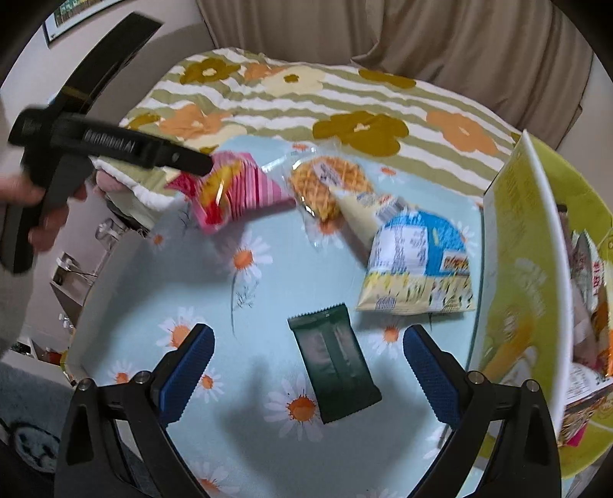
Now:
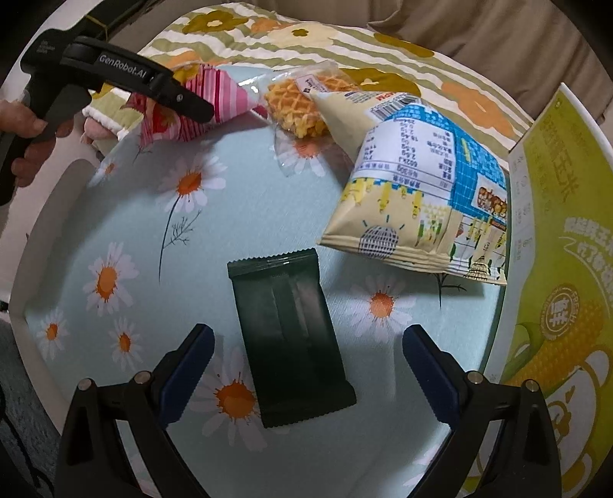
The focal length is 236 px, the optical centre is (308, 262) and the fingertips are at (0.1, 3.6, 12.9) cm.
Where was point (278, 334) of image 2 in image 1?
[328, 360]
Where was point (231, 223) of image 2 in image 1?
[284, 290]
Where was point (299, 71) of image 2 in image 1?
[314, 158]
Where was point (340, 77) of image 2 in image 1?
[345, 158]
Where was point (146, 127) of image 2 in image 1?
[198, 213]
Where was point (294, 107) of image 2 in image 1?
[316, 195]
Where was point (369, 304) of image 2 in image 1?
[383, 334]
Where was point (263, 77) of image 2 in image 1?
[284, 160]
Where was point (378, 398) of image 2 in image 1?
[396, 394]
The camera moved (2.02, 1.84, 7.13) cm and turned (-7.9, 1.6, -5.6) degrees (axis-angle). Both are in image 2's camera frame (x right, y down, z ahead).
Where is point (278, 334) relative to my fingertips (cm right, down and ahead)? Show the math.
In image 1: (328, 360)
Lens distortion: small
With the camera's turn undone = (328, 360) rotated by (7.9, -1.6, 5.6) degrees = (313, 325)
Disparity in x = 313 − 278 = 35 px
Pixels from centre = 313 − 308 = 5 px
Depth = (focal length × move right − pixels from centre × move ahead) ÷ disparity = (236 × 2.02 − 5 × 7.13) ÷ 35 = (476.72 − 35.65) ÷ 35 = 441.07 ÷ 35 = 12.6 cm
Right of the camera ≈ -1.6 cm
Down from the camera ≈ 4.0 cm
Offset = (right, down, depth) − fingertips = (-1.6, 4.0, 12.6) − (0.1, 3.6, 12.9) = (-1.7, 0.4, -0.3) cm
Between the fingers? yes
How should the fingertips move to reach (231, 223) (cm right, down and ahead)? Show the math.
In image 1: (284, 290)
Lens distortion: too large to triangulate
Depth ≈ 14.4 cm
Right of the camera ≈ -4.9 cm
Down from the camera ≈ -2.5 cm
Offset = (right, down, depth) − fingertips = (-4.9, -2.5, 14.4) − (0.1, 3.6, 12.9) = (-5.0, -6.1, 1.5) cm
Between the fingers? no
